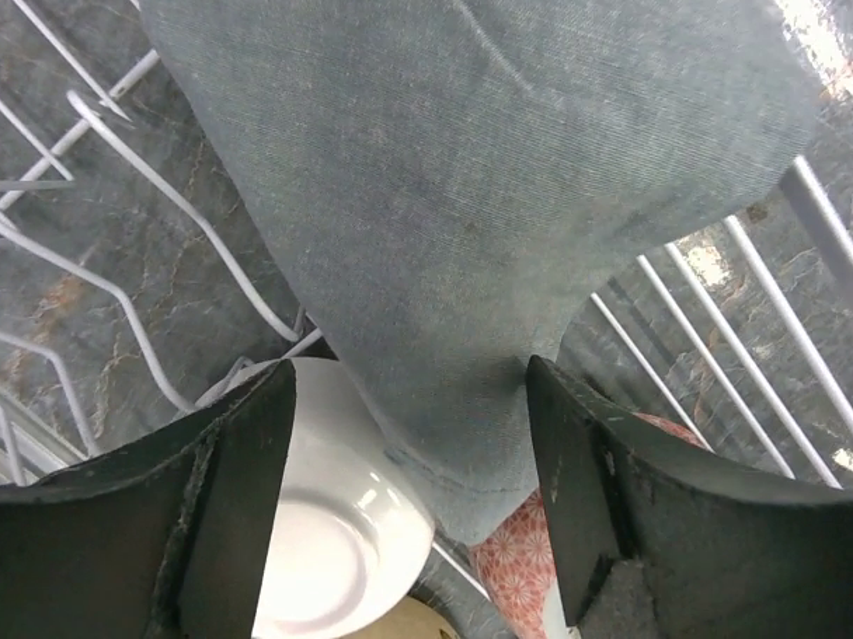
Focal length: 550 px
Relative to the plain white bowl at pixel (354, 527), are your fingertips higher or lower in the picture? higher
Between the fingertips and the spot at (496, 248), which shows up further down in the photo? the fingertips
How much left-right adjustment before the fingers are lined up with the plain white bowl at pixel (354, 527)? 1.8 cm left
